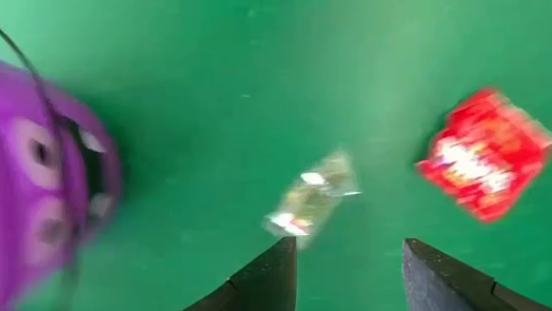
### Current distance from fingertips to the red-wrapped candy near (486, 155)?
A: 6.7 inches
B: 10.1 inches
A

